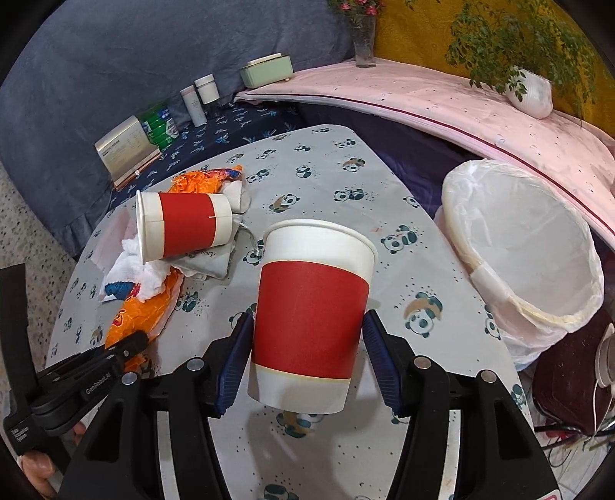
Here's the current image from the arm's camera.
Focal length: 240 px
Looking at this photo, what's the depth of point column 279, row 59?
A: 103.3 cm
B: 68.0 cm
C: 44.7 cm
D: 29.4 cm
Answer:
B
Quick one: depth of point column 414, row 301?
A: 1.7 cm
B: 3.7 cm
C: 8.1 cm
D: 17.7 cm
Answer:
D
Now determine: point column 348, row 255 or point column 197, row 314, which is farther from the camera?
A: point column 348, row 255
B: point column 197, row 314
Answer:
B
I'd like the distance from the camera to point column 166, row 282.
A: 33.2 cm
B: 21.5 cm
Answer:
B
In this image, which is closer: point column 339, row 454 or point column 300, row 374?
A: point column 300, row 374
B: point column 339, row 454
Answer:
A
